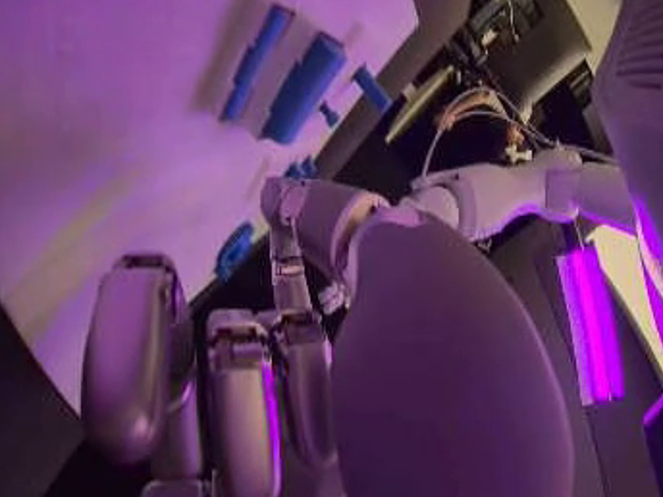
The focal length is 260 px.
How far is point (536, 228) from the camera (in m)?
2.237
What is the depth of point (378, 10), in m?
0.168
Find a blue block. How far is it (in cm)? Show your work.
Position in the image: (301, 93)
Edges: (272, 139), (334, 40)
Span in the image = √((334 − 272)² + (139 − 40)²) = 117 px
Real span ≈ 6.2 cm
Distance = focal length × real span ÷ span in the image = 260 × 6.2 ÷ 117 = 13.8 cm
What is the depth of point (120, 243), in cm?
12.0
